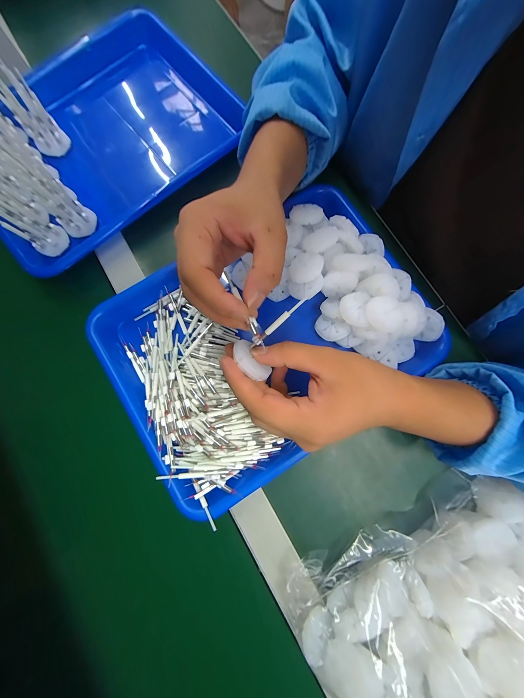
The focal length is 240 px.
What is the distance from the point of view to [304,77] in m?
0.24

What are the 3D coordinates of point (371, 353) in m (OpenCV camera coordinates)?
(0.119, 0.005, 0.263)

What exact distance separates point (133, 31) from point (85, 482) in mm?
918

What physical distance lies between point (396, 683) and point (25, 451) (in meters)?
0.83

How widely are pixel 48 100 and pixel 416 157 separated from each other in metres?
0.47

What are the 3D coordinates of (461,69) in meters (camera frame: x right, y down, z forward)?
(0.137, -0.192, 0.166)

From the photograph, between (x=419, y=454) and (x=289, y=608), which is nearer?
(x=289, y=608)

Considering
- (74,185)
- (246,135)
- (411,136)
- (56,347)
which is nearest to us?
(411,136)

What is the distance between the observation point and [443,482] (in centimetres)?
25.9

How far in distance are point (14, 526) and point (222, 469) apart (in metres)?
0.70

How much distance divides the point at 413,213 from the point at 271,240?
0.20 m

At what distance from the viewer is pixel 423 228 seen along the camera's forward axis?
0.27m

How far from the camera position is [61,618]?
0.49 meters

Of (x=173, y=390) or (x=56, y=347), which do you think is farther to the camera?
(x=56, y=347)

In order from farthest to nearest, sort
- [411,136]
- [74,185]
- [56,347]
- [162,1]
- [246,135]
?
[56,347], [162,1], [74,185], [246,135], [411,136]

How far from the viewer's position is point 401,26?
184 mm

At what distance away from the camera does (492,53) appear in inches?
6.22

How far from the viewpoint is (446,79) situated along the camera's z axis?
0.17 meters

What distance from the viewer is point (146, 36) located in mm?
344

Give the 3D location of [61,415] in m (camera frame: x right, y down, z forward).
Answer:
(-0.567, 0.188, 0.684)

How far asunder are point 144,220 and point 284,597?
0.44m

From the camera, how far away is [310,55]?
9.16 inches

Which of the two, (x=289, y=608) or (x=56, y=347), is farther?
(x=56, y=347)
